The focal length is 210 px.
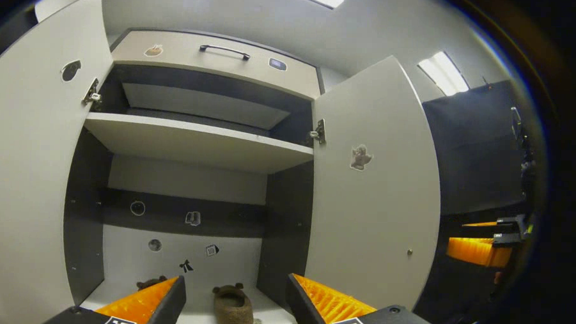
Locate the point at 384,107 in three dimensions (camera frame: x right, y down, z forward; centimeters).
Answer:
(16.9, -11.0, 31.4)

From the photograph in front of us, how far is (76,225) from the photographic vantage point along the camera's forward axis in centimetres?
21.4

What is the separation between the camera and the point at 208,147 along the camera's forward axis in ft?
1.412

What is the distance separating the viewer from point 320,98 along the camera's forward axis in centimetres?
47.8

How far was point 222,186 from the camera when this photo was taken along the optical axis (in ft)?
1.939

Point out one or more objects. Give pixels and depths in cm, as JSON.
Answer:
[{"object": "bottom shelf", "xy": [193, 323], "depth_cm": 26.7}, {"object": "shoe cabinet", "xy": [212, 61], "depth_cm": 39.3}]

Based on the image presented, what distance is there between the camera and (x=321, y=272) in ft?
1.113

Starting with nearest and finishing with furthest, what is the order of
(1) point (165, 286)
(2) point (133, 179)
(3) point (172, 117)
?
(1) point (165, 286)
(2) point (133, 179)
(3) point (172, 117)

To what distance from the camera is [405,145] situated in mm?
273

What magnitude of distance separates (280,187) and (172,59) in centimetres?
46.7

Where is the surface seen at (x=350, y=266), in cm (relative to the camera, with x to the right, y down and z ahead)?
(11.6, 19.1, 29.3)

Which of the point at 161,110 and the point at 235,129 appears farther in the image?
the point at 235,129

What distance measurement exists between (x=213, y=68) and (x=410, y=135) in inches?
15.98

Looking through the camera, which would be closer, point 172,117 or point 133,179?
point 133,179

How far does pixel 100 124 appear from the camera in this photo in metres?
0.256

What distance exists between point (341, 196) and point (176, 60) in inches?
18.27

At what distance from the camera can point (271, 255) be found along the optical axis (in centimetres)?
51.2

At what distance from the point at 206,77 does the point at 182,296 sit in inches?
18.64
